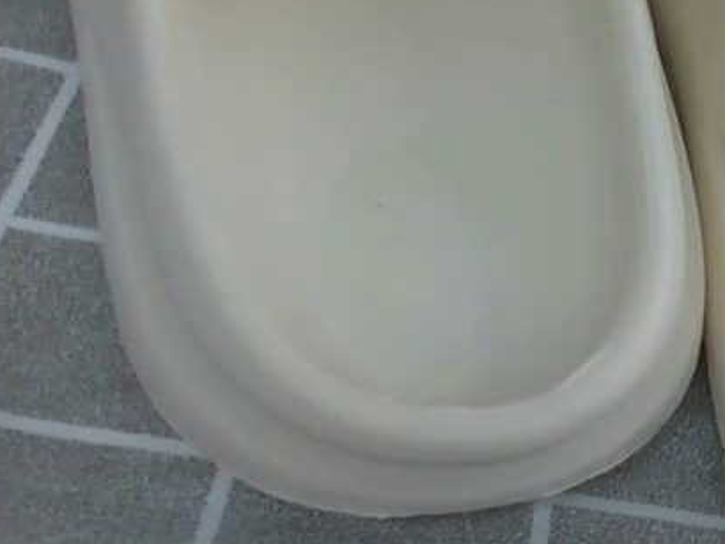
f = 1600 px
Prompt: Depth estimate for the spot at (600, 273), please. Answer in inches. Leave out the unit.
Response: 10.7

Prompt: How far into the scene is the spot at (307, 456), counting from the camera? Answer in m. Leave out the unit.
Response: 0.254

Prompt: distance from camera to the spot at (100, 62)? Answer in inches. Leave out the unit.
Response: 10.6

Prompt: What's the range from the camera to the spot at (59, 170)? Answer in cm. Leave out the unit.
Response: 32.1

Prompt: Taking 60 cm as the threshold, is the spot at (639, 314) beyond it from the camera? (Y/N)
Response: N

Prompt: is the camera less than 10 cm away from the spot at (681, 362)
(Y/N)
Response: N

